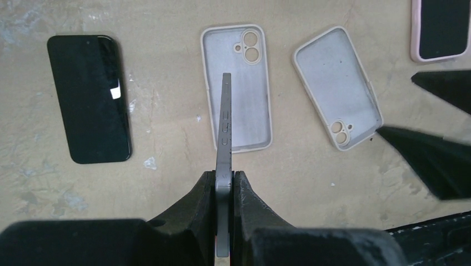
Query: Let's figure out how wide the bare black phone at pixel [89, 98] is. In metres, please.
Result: 0.072
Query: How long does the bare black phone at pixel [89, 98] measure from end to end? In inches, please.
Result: 5.7
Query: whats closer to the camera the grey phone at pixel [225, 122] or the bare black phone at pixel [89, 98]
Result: grey phone
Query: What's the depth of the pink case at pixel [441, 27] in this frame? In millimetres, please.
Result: 299
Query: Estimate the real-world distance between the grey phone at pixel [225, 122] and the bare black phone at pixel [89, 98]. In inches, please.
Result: 8.4
